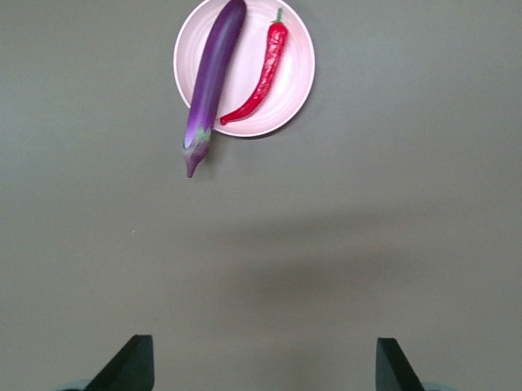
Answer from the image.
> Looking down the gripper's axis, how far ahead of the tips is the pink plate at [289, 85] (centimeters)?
approx. 39.8 centimeters
